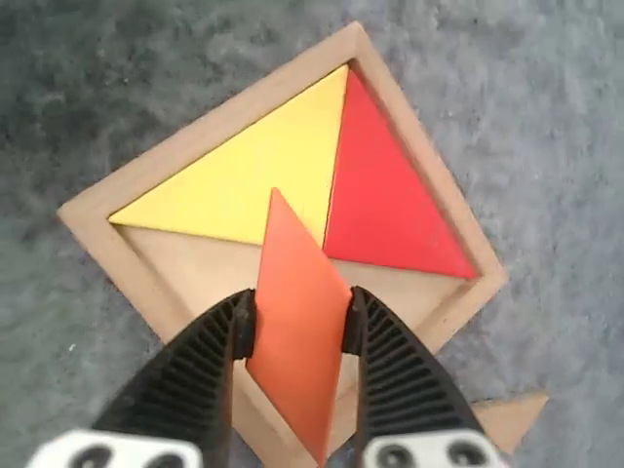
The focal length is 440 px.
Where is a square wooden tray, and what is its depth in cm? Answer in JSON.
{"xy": [409, 127], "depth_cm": 17.3}
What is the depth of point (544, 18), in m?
0.216
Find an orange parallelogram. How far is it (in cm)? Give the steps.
Pixel: (292, 273)
Opposite edges: (256, 320), (343, 334)
Apparent span = √((343 − 256)² + (334 − 320)²) = 88 px
True span ≈ 2.4 cm
Depth = focal length × true span ÷ apparent span = 440 × 2.4 ÷ 88 = 12.0 cm
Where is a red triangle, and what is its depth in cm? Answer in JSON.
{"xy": [385, 195], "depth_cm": 17.0}
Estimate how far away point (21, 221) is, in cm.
13.5
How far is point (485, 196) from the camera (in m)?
0.201
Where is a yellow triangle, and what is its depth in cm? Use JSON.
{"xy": [244, 185], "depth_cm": 15.0}
